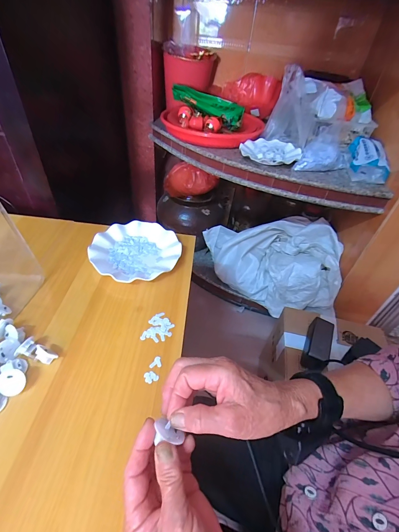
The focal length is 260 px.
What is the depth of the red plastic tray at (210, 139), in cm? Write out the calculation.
Opposite edges: (160, 119), (264, 129)
Real span: about 36.6 cm
Span in the image = sqrt((264 - 160)^2 + (129 - 119)^2) = 104 px
Depth = focal length * real span / span in the image = 260 * 36.6 / 104 = 91.5 cm
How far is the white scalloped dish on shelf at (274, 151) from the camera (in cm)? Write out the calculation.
Opposite edges: (239, 148), (301, 156)
Real span: about 19.5 cm
Span in the image = sqrt((301 - 239)^2 + (156 - 148)^2) = 63 px
Depth = focal length * real span / span in the image = 260 * 19.5 / 63 = 80.5 cm
